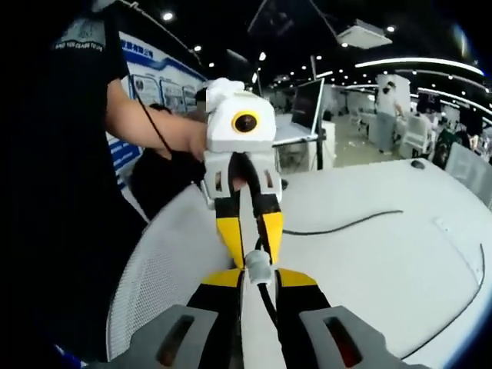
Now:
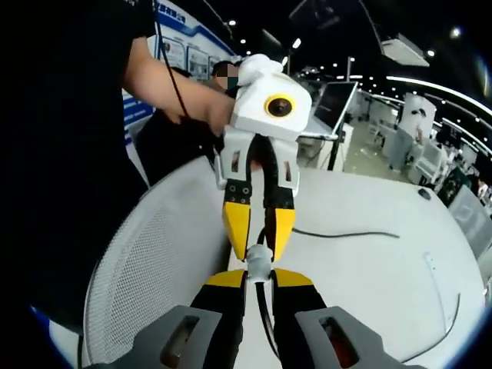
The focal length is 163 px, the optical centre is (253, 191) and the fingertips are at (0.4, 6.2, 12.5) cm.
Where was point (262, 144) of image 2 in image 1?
[241, 161]
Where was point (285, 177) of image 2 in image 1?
[267, 185]
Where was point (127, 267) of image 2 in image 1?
[140, 299]
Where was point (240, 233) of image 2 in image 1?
[234, 243]
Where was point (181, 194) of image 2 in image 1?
[179, 223]
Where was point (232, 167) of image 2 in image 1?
[216, 187]
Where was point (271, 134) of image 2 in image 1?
[247, 150]
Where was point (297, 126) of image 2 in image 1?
[267, 136]
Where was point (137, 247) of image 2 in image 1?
[146, 278]
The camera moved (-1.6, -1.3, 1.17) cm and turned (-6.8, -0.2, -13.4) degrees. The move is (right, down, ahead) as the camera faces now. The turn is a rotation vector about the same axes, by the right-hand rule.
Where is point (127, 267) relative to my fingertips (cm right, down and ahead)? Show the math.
Same point in image 1: (140, 299)
Lens distortion: too large to triangulate
Estimated depth ~ 15.0 cm
Right of the camera ~ -16.9 cm
Down from the camera ~ 10.2 cm
Offset = (right, down, depth) - fingertips = (-16.9, 10.2, 15.0) - (0.4, 6.2, 12.5) = (-17.3, 4.0, 2.5) cm
Is that point where the fingertips would close? no
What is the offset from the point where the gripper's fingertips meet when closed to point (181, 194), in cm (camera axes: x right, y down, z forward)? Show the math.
Same point in image 1: (179, 223)
Lens distortion: small
Corrected for the turn = (179, 223) rotated by (6.8, 0.2, 13.4) degrees = (177, 186)
Shift in y = 186 - 194 = -8 px, too small to triangulate
Estimated depth ~ 28.2 cm
Right of the camera ~ -13.3 cm
Down from the camera ~ 0.6 cm
Offset = (right, down, depth) - fingertips = (-13.3, 0.6, 28.2) - (0.4, 6.2, 12.5) = (-13.7, -5.6, 15.7) cm
Is that point where the fingertips would close? no
